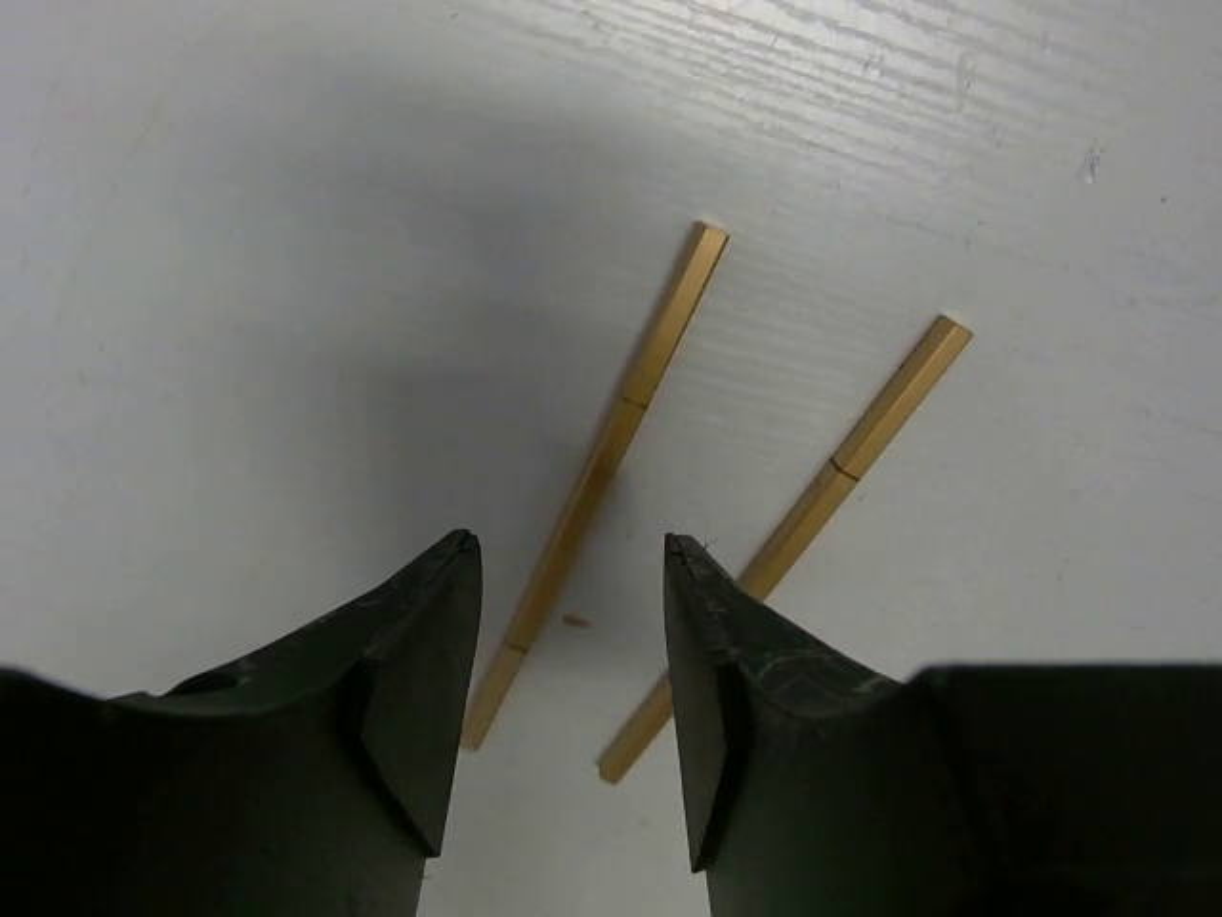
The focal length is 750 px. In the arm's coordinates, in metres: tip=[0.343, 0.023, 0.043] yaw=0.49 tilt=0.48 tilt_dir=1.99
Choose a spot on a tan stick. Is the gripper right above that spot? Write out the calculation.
Tan stick: pixel (606, 469)
Spot straight below the gripper: (570, 479)
Error right in the picture ≈ 0.009 m
Error up in the picture ≈ 0.003 m
Picture right, in the arm's axes = (cos(yaw), sin(yaw)) = (cos(0.49), sin(0.49)) = (0.882, 0.471)
Picture up, in the arm's axes = (-sin(yaw), cos(yaw)) = (-0.471, 0.882)
Move = error right × picture right + error up × picture up = 0.009 × (0.882, 0.471) + 0.003 × (-0.471, 0.882) = (0.007, 0.007) m
Goal = tip + move = (0.343, 0.023) + (0.007, 0.007) = (0.350, 0.030) m
Length of the move = √(0.007² + 0.007²) = 0.010 m
Lined up (within 0.02 m)? 0.010 < 0.02, so yes
